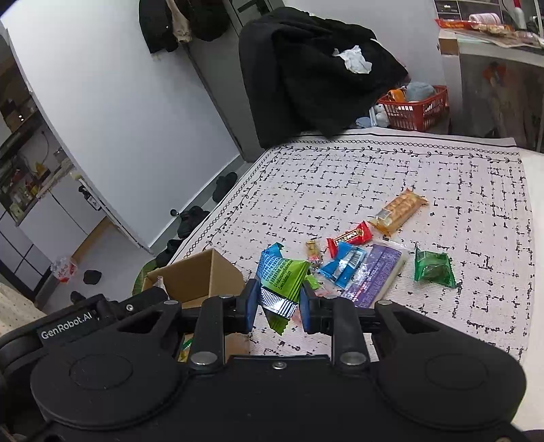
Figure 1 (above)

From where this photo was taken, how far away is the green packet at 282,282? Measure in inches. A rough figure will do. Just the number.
5
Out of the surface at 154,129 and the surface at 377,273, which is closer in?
surface at 377,273
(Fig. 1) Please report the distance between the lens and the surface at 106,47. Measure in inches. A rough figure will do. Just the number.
34
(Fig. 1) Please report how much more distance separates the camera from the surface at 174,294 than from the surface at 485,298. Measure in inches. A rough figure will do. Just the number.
8
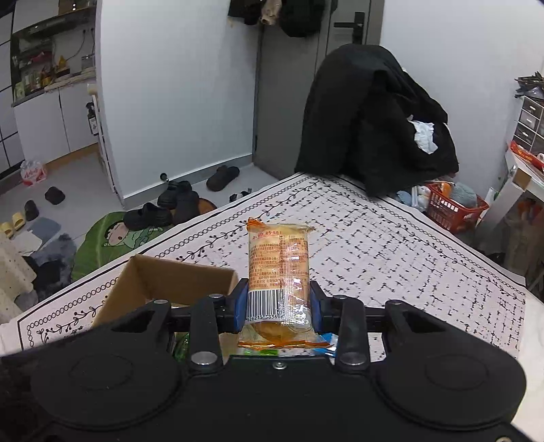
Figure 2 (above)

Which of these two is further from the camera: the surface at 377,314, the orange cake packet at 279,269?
orange cake packet at 279,269
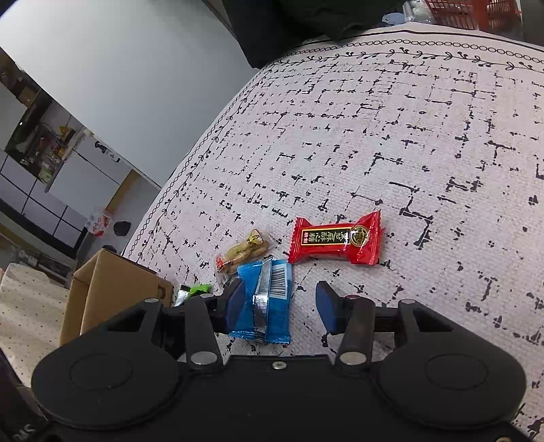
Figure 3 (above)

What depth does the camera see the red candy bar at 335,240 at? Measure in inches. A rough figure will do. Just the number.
6
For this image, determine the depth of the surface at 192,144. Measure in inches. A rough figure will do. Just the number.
51
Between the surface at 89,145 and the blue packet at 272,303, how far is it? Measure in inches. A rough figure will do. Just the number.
99
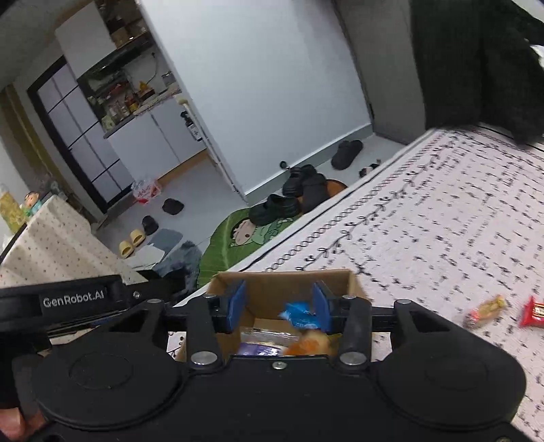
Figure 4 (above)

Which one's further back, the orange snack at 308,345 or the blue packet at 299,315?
blue packet
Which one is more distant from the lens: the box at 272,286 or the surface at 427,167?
surface at 427,167
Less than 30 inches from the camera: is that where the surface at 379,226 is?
Yes
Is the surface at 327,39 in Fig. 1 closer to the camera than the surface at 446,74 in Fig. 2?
Yes
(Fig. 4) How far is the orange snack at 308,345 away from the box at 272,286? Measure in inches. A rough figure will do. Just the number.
3
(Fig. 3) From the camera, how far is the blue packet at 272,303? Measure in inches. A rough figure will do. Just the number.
7
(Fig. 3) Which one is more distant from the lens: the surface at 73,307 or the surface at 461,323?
surface at 73,307
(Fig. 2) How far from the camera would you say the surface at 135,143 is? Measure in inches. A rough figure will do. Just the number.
44
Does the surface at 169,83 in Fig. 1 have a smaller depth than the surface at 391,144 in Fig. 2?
No
